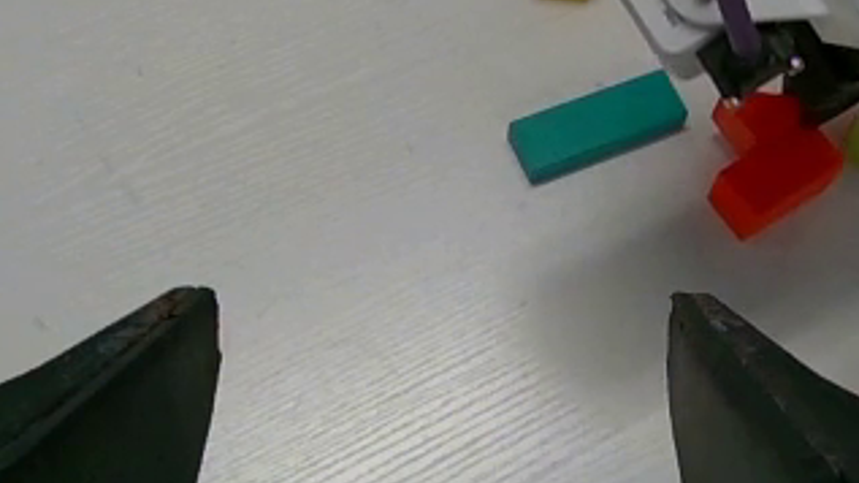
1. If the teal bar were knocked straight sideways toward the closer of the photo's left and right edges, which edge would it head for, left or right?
right
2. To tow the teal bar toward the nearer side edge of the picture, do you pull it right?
yes
